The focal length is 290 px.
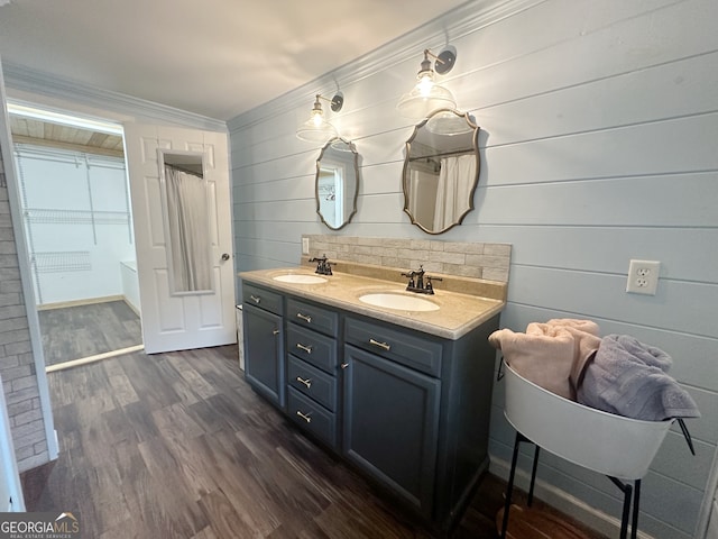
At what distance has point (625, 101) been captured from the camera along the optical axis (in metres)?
1.08

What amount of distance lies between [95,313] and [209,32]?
420 cm

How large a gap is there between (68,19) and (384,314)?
88.4 inches

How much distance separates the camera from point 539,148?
1275mm

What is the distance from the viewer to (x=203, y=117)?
9.80 feet

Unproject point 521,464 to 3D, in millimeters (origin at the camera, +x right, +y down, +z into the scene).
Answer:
(796, 956, 1447)

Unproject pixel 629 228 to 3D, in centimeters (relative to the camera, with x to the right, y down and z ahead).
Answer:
(101, -15, 110)

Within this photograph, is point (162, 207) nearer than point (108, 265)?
Yes

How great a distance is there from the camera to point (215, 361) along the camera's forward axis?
2.72 m

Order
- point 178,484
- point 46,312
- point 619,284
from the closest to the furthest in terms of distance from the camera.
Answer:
point 619,284 → point 178,484 → point 46,312

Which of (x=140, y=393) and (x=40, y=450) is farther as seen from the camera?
(x=140, y=393)

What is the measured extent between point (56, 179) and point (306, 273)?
4.65m

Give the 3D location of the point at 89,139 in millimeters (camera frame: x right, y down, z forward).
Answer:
(-3705, -1779, 4047)

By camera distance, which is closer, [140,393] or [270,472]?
[270,472]

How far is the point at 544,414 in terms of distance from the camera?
87cm

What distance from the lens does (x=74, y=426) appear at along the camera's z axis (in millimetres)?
1816

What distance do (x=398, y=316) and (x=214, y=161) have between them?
2641mm

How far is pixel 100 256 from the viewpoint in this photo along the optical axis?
15.3 feet

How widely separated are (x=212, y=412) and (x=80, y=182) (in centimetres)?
461

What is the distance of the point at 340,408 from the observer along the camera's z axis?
1462 mm

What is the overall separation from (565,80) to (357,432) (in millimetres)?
1767

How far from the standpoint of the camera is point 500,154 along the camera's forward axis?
1385mm

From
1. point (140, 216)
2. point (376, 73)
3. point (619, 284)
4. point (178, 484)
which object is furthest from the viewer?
point (140, 216)
